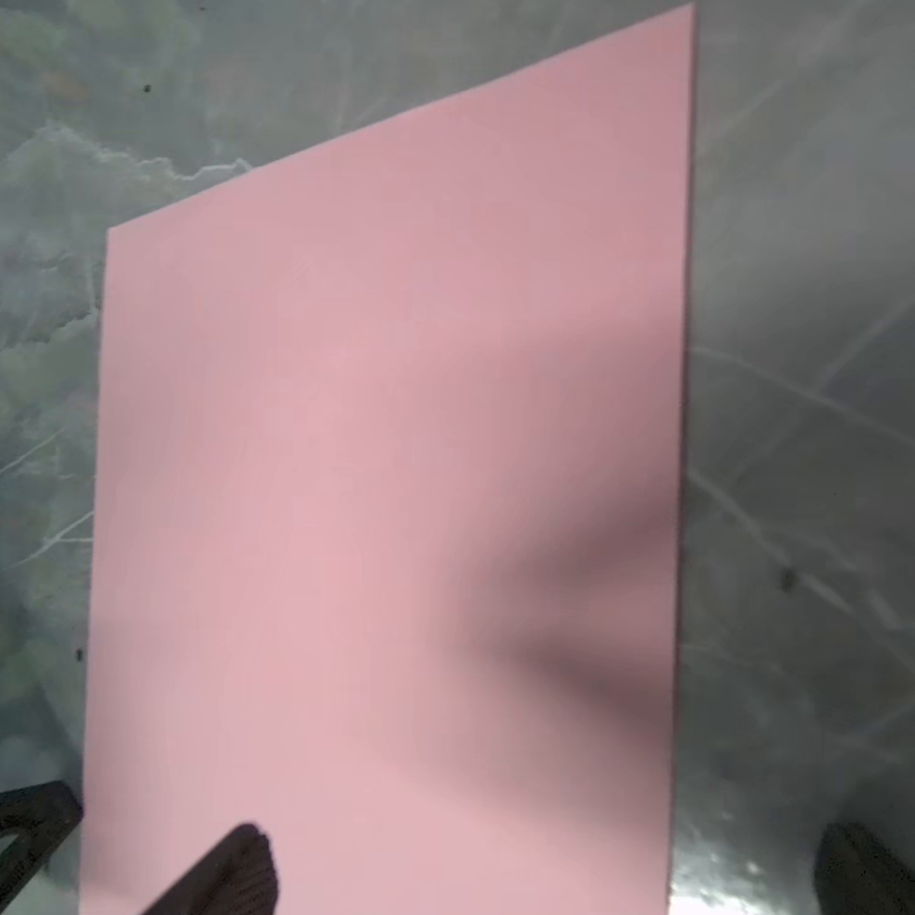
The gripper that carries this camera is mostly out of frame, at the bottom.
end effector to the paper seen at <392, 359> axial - 8 centimetres.
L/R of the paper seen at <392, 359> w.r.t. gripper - Left.
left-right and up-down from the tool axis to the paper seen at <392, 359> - Left: 3 centimetres, up: 5 centimetres.
